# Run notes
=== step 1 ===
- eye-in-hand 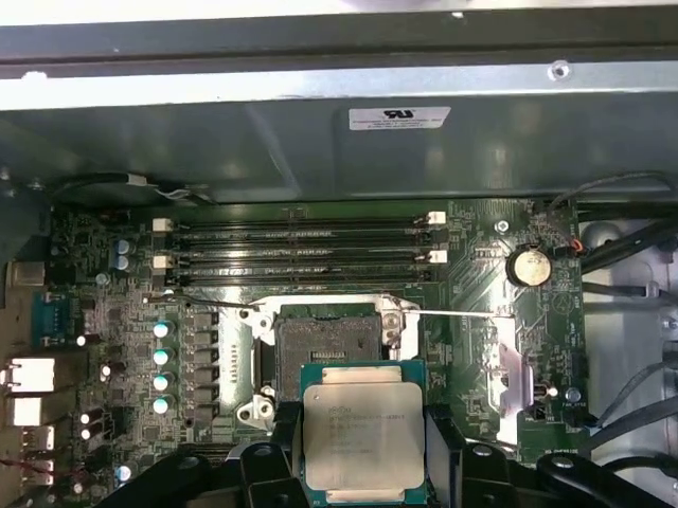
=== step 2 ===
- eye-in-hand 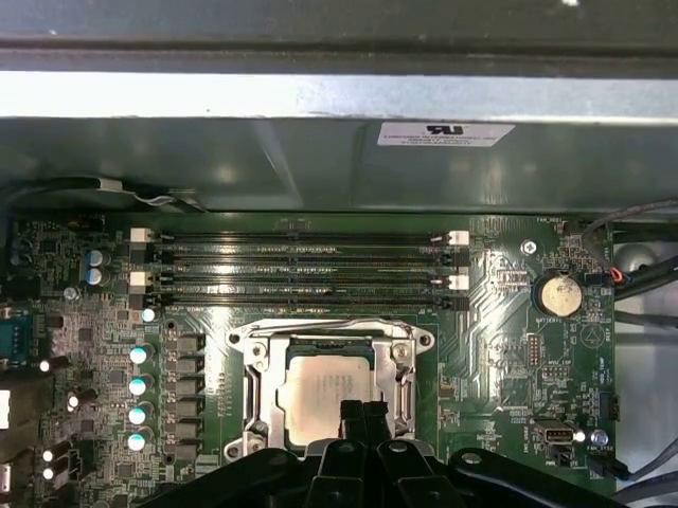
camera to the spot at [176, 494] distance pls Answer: 9.0 cm
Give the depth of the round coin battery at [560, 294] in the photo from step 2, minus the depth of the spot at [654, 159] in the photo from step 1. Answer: 2.8 cm
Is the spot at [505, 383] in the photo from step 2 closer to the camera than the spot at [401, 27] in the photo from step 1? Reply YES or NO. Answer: NO
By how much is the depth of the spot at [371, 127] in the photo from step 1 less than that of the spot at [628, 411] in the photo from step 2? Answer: 8.3 cm
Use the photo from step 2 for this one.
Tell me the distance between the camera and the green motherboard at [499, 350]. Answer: 20.8 cm
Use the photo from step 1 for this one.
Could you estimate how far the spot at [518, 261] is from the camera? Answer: 23.0 cm
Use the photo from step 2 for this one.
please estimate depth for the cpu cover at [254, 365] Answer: 20.4 cm
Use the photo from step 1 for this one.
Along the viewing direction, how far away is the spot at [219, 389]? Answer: 23.4 cm
